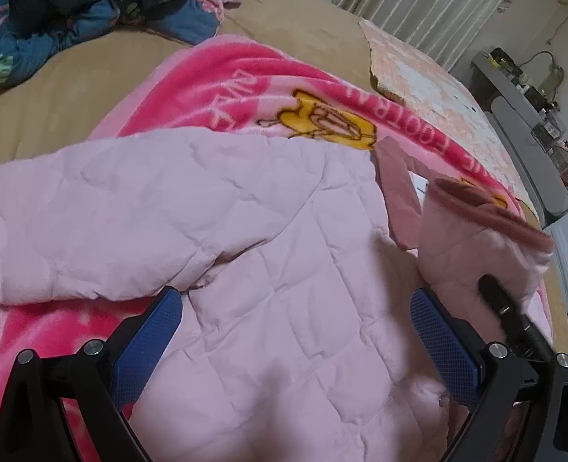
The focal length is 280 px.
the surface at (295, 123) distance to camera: 399 millimeters
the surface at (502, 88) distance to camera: 1539 millimeters
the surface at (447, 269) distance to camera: 231 millimeters
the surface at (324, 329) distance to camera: 227 millimeters
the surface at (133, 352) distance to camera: 72 millimeters
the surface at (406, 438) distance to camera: 189 millimeters
